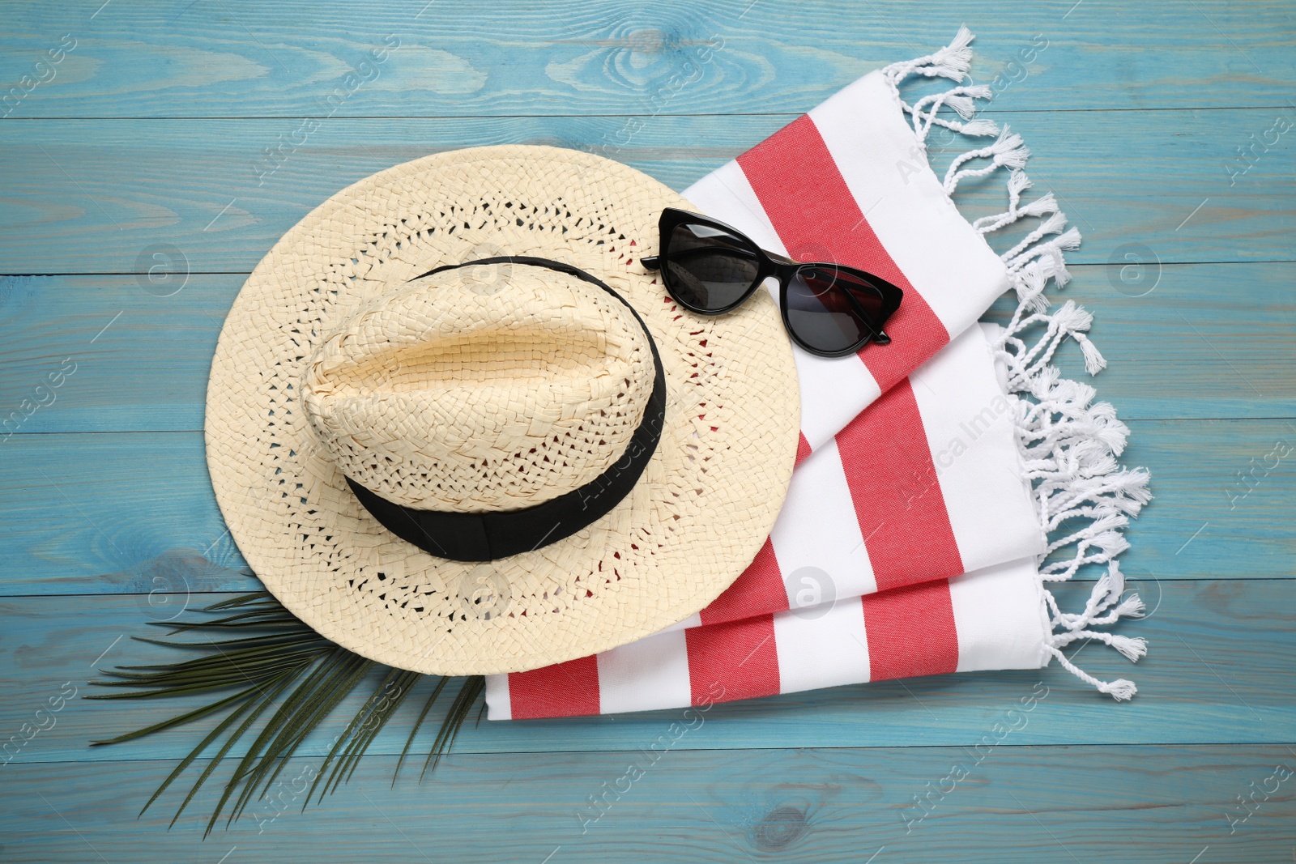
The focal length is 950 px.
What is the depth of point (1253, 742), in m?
0.62
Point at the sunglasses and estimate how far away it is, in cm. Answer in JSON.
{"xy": [803, 287], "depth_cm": 56.2}
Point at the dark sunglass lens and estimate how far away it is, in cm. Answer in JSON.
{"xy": [833, 307], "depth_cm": 57.0}
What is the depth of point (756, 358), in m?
0.55
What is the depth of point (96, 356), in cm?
61.5
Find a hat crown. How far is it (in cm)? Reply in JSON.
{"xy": [481, 388], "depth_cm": 44.2}
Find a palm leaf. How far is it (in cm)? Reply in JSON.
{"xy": [274, 692], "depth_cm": 59.0}
